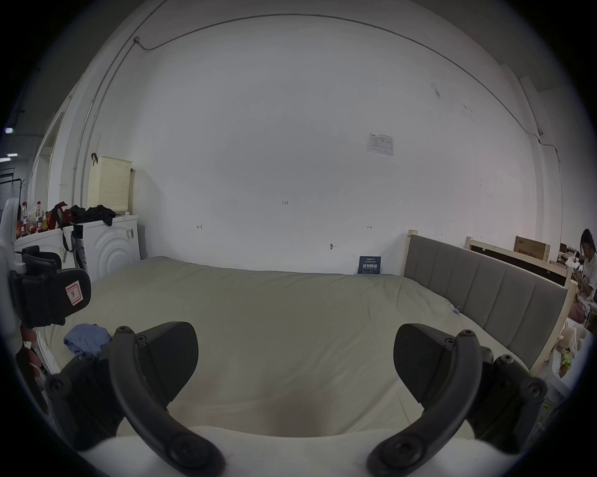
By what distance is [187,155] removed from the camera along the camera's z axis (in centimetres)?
109.9

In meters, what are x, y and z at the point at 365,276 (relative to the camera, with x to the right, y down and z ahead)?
(0.456, 0.257, 1.134)

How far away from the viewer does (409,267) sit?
3.583 feet

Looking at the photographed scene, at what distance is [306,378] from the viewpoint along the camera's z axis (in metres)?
0.366

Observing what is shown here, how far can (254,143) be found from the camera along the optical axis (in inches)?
43.33

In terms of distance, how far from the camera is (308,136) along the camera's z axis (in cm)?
109.7

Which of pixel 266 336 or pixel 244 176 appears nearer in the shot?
pixel 266 336

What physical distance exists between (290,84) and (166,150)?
44.57 inches

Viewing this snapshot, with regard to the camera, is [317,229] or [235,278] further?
[317,229]

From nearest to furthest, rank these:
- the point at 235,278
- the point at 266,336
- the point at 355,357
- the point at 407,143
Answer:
the point at 355,357 → the point at 266,336 → the point at 235,278 → the point at 407,143

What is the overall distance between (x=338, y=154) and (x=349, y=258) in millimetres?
747

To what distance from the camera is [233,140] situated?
109.1cm

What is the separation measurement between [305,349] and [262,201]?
94.9 cm

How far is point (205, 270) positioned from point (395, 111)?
1.877 meters

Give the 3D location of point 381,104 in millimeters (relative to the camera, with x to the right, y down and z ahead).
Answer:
(661, -1069, 1040)

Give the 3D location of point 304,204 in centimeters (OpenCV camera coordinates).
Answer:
(4.2, -22.9, 117.4)

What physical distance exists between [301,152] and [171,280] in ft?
3.764

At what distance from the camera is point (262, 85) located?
1010 mm

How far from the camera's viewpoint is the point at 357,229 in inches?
47.39

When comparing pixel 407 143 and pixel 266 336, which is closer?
pixel 266 336

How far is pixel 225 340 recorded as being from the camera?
1.550ft

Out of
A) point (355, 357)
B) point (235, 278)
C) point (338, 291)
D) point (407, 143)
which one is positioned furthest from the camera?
point (407, 143)

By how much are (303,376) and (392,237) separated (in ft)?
3.785
